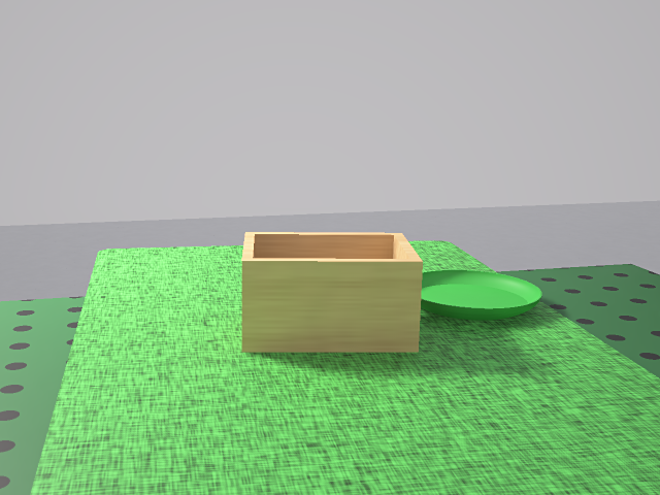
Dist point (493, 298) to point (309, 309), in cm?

22.9

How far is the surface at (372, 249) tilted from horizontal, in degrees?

90

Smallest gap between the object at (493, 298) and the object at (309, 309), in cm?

1.0

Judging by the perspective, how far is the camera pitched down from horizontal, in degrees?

13

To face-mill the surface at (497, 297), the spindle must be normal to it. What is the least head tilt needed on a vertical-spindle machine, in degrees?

0

